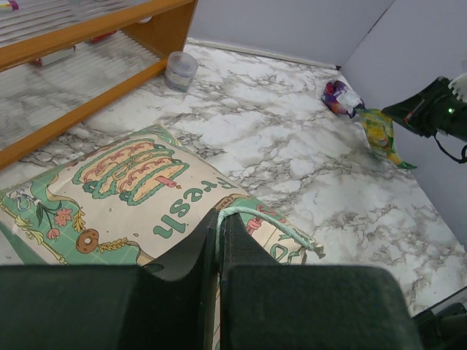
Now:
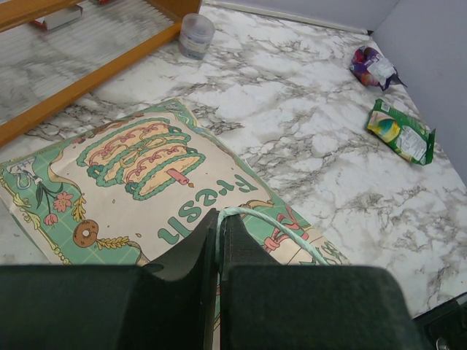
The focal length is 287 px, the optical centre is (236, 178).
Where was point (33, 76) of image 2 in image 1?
[28, 108]
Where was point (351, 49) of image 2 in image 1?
[322, 82]
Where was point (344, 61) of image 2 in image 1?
[317, 93]
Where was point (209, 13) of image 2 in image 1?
[192, 51]
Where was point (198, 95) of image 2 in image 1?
[184, 123]
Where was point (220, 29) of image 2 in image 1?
[203, 65]
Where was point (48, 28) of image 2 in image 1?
[43, 64]
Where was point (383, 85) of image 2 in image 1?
[351, 113]
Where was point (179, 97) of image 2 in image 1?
[166, 125]
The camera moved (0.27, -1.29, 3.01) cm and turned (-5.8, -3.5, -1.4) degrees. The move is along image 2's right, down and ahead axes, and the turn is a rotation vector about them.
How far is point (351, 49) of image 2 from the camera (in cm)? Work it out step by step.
In image 1: (322, 82)
Lens distortion: small
Without the rotation = (322, 82) rotated by (5.8, 3.5, 1.4) degrees = (348, 48)
Parallax in x = 348 - 351 = -3 px, too small to triangulate
Depth by eye ≈ 77.7 cm
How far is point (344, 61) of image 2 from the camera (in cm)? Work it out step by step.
In image 1: (317, 93)
Lens distortion: small
Without the rotation = (317, 93) rotated by (5.8, 3.5, 1.4) degrees = (342, 61)
Parallax in x = 342 - 344 = -2 px, too small to triangulate
Depth by eye ≈ 73.5 cm
